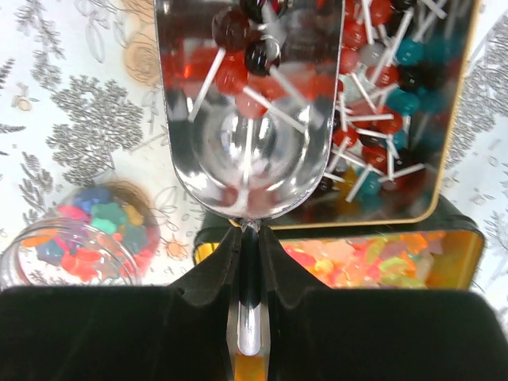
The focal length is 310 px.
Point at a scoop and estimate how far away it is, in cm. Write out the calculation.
Location: (249, 168)
Edges: (180, 180), (326, 165)
Size in pixels = sqrt((326 - 180)**2 + (180 - 165)**2) = 147 px
True size ~ 5.9 cm
Distance from the camera = focal length * true size / size in pixels = 310 * 5.9 / 147 = 12.4 cm
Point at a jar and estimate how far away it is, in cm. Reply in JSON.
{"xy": [98, 240], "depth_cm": 19.5}
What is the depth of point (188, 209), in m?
0.24
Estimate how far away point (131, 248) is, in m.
0.21
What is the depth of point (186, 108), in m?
0.12
